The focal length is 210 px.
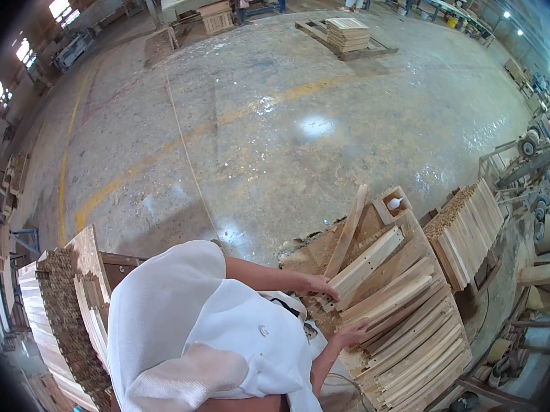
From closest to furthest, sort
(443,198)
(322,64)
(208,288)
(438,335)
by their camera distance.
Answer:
(208,288) < (438,335) < (443,198) < (322,64)

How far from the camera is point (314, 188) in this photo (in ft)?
5.11

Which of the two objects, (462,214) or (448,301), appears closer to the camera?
(448,301)

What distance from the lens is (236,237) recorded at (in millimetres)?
1479

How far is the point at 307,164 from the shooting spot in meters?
1.60

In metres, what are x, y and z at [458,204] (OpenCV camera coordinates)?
(1.278, -0.011, 1.062)

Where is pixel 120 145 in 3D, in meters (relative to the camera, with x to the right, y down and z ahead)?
(-1.704, -0.655, 1.779)

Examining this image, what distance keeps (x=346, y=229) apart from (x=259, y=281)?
0.39 meters

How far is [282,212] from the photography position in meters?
1.50

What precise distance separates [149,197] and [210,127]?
2.690ft

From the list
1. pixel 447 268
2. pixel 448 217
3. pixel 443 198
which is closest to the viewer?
pixel 447 268

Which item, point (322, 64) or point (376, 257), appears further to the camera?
point (322, 64)

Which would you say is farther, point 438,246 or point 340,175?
point 340,175

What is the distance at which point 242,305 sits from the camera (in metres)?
0.24

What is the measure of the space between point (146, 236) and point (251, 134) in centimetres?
122.4

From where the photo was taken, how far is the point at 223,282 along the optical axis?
8.45 inches

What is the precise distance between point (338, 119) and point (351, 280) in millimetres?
1580

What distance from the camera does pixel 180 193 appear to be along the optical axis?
5.222 feet

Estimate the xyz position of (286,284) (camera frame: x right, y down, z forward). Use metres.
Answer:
(0.026, 0.191, 0.489)

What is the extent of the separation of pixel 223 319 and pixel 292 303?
485 mm

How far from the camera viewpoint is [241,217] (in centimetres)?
151.7

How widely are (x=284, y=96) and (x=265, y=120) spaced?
0.33 metres

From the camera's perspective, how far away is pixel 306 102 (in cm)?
178.4
